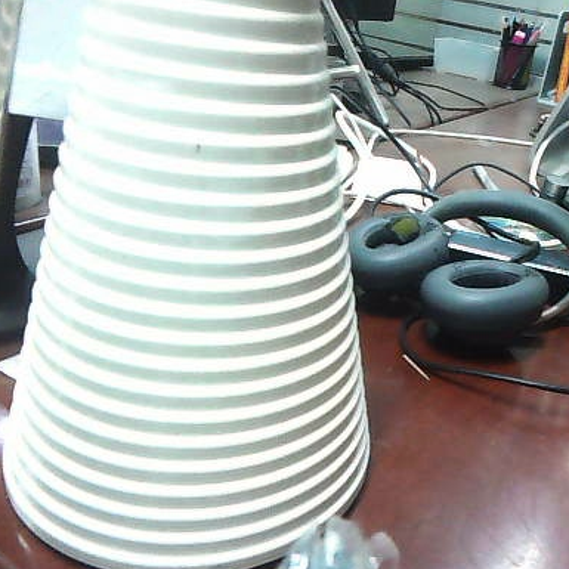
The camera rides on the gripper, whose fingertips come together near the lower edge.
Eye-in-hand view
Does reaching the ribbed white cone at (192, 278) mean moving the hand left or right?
left
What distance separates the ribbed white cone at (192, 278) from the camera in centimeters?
23.7 centimeters
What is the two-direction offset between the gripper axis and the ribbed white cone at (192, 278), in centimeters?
left 5.9 centimeters / down 3.1 centimeters
